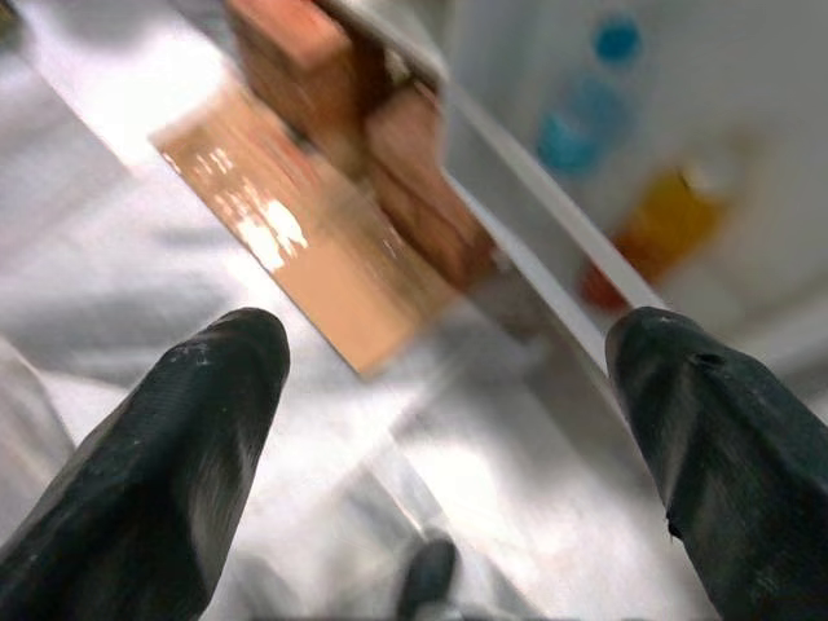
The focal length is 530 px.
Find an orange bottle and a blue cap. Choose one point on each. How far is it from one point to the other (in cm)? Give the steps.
Orange bottle: pixel (688, 199), depth ≈ 35.0 cm
Blue cap: pixel (616, 42), depth ≈ 34.5 cm
Difference across the image ≈ 11.4 cm
Depth difference = 35.0 − 34.5 = 0.5 cm
Distance = √(difference across the image² + depth difference²) = √(11.4² + 0.5²) = 11.4 cm
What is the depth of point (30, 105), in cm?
93.5
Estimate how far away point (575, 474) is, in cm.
70.7
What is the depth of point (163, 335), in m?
0.781
